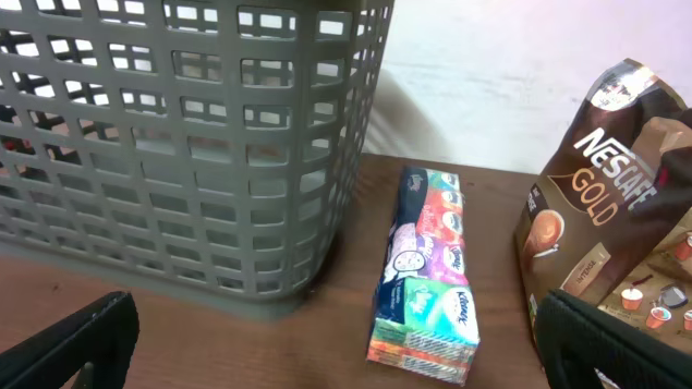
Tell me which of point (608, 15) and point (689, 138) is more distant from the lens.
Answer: point (608, 15)
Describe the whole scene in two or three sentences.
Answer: A brown wooden surface runs up to a plain white wall. A grey basket with a grid of holes stands on the left, a multicoloured Kleenex pack lies in the middle, and a brown Nescafe Gold bag stands on the right. Two black gripper fingers poke in from the lower corners.
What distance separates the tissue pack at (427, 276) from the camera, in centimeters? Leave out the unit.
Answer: 28
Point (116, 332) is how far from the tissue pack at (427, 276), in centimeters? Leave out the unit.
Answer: 23
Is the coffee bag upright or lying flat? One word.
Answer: Upright
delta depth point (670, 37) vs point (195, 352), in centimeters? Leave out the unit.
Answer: 22
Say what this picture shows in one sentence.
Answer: A grey plastic basket, a colourful Kleenex pack and a brown Nescafe Gold bag sit on a brown wooden surface, with black gripper fingers at the bottom corners.
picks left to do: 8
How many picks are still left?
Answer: There are 8 picks left.
